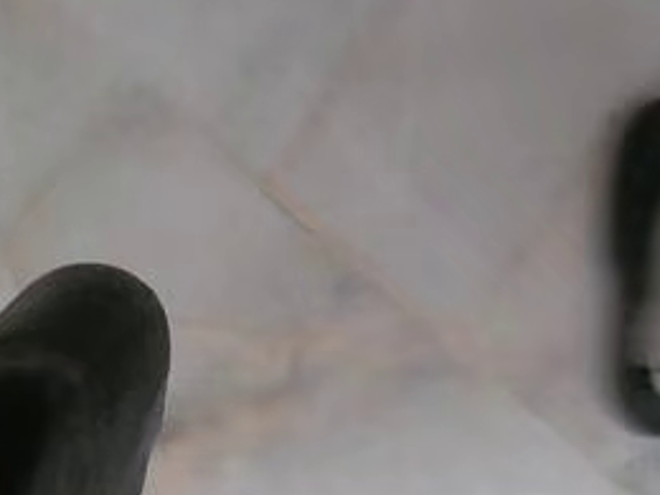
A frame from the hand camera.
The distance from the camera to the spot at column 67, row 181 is 61.7 cm.
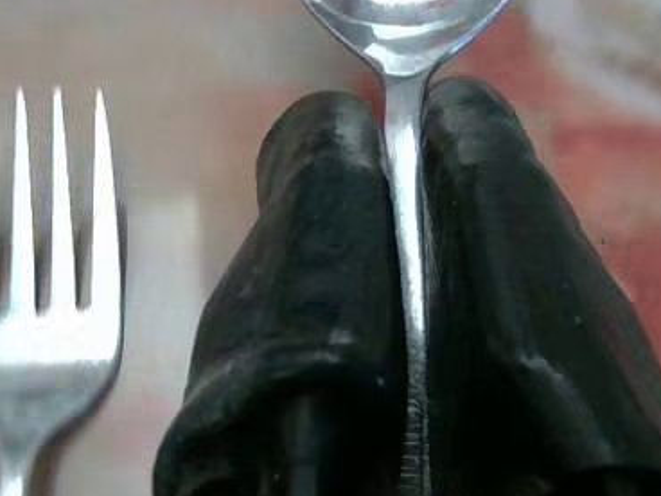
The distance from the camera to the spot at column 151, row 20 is 15.4 cm.
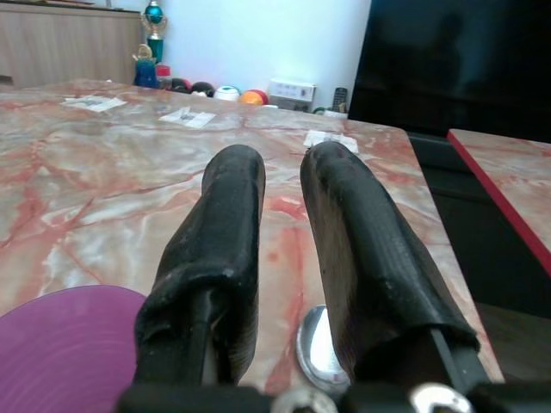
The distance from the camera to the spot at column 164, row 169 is 44.2 cm.
